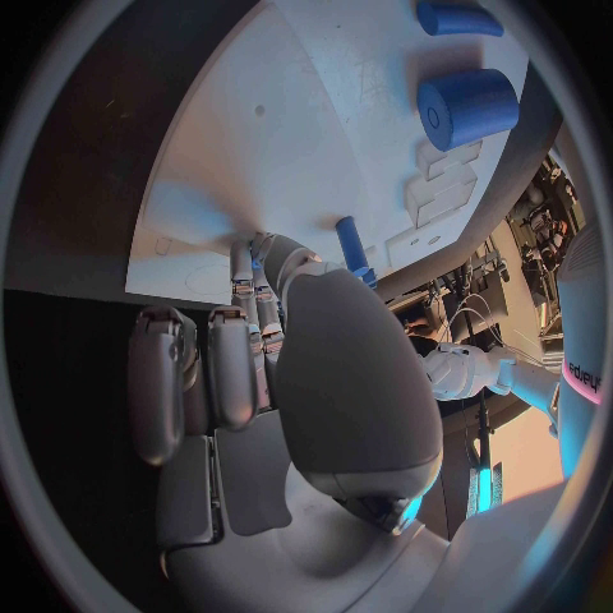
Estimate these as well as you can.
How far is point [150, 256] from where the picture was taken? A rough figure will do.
about 0.12 m
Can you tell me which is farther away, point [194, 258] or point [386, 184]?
point [194, 258]
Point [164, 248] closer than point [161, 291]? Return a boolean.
true
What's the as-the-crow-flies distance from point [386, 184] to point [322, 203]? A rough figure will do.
about 0.06 m
